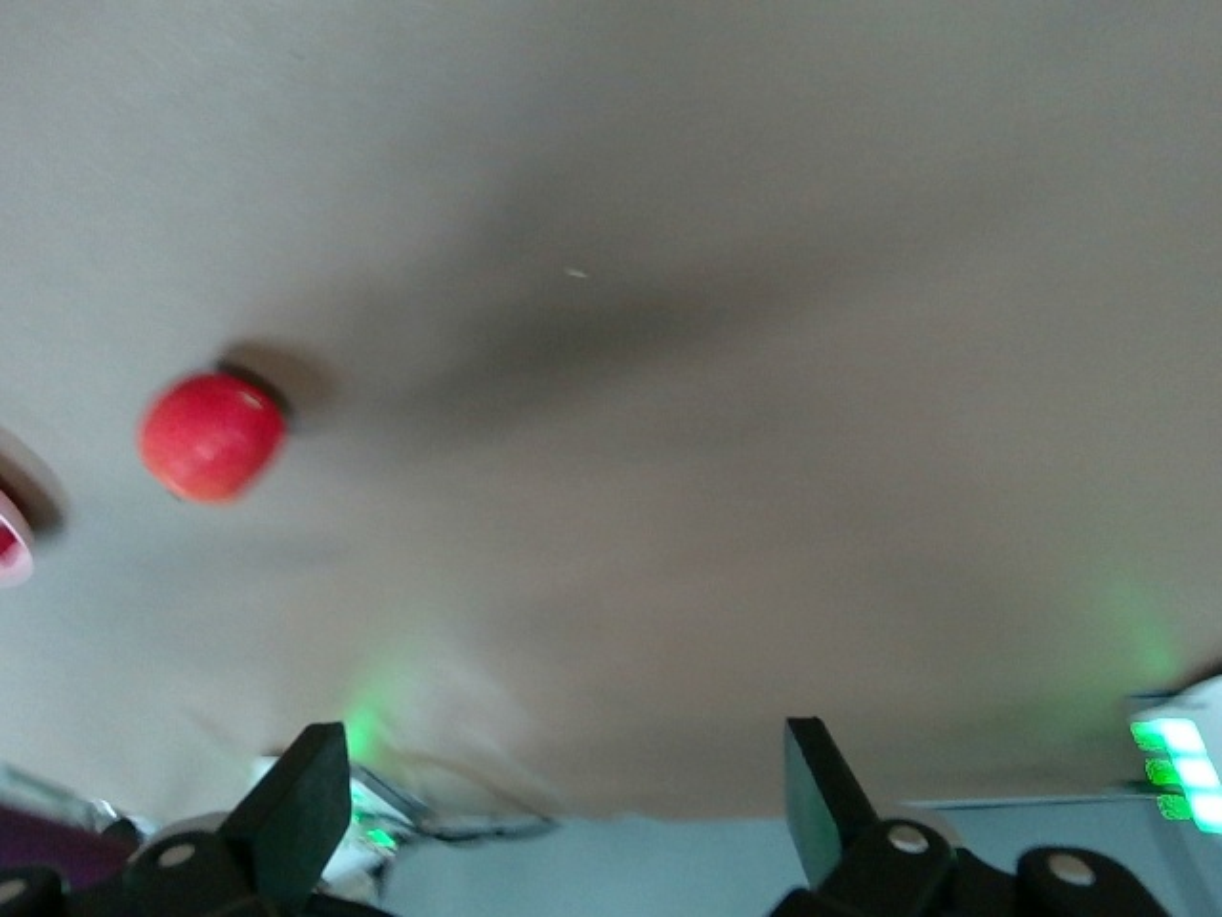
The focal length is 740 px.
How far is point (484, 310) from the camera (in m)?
0.389
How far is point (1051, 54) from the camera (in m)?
0.266
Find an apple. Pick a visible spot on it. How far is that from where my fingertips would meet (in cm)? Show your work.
Where the fingertips would meet: pixel (567, 730), depth ≈ 16.4 cm
Apple: pixel (210, 436), depth ≈ 41.1 cm
Ahead = object depth - fingertip depth = 41.1 - 16.4 = 24.7 cm
Right of the fingertips ≈ -21.5 cm
Down from the fingertips ≈ -7.4 cm
Distance = sqrt(ahead^2 + right^2 + down^2) = sqrt(24.7^2 + (-21.5)^2 + (-7.4)^2) = 33.6 cm
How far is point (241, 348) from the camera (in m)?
0.437
